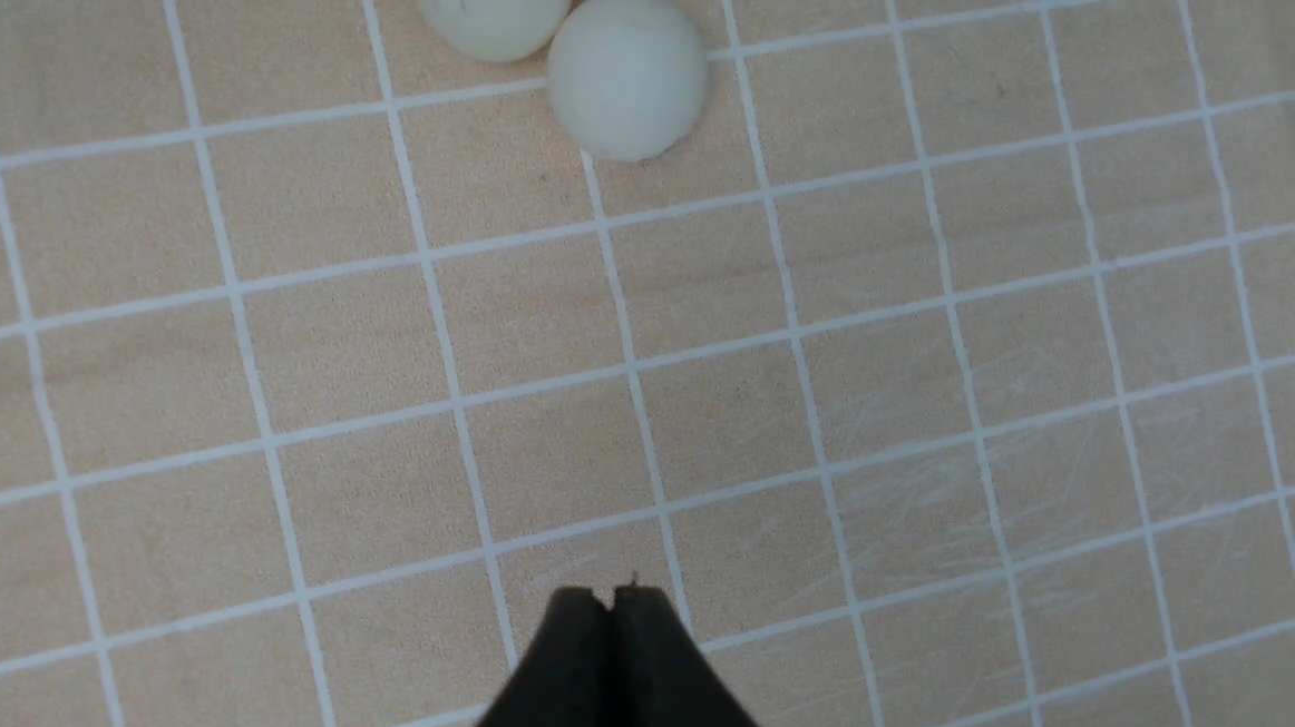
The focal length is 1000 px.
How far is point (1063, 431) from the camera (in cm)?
29.2
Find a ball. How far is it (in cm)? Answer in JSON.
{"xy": [629, 76], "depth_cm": 23.4}
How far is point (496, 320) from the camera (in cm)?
26.1
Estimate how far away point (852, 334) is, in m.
0.280
